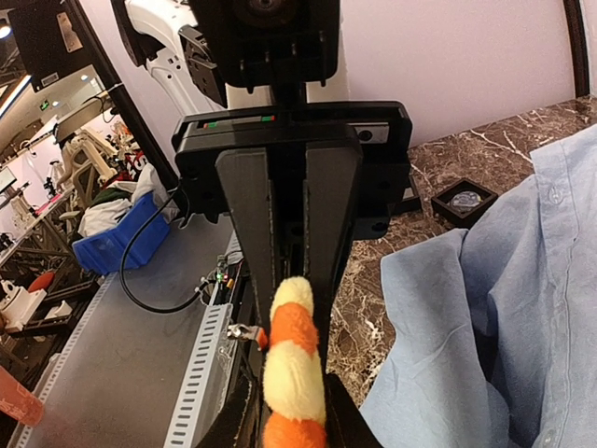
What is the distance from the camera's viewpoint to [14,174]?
8.212ft

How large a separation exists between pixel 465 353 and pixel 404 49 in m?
0.542

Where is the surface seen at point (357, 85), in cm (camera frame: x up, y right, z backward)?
(26.2, 12.7, -55.5)

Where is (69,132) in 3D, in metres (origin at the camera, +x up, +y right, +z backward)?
(0.276, -0.659, -0.769)

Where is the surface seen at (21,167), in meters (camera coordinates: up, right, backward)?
(0.641, -3.015, -2.669)

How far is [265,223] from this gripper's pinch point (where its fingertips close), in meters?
0.054

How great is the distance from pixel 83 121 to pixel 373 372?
3.223 ft

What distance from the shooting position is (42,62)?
1.815ft

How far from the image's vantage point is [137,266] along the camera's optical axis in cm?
64.8

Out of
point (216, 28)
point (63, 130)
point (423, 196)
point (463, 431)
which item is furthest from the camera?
point (63, 130)

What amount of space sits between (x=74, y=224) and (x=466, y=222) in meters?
3.079

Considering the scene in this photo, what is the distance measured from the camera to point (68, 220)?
8.373 ft

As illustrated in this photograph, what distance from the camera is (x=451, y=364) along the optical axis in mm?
175

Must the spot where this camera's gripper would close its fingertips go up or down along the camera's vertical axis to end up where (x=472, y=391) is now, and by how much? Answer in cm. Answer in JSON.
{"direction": "down", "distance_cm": 5.0}

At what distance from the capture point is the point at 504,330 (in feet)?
0.564

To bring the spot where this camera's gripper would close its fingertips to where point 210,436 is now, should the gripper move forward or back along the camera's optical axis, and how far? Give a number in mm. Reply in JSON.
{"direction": "back", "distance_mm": 34}

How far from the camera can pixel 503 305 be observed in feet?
0.578

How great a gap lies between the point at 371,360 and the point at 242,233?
0.789 ft

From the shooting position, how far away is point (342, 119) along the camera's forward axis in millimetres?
125

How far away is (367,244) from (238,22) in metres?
0.381

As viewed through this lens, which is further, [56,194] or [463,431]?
[56,194]

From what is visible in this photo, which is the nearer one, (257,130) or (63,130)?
(257,130)

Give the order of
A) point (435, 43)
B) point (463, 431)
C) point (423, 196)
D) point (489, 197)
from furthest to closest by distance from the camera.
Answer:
point (435, 43), point (423, 196), point (489, 197), point (463, 431)

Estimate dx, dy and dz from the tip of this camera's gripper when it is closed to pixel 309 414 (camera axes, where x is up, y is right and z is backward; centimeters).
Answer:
(1.3, 0.3, 3.6)

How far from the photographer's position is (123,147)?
109.6cm

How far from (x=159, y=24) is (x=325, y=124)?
0.251m

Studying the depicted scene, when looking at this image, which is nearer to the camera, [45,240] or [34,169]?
[45,240]
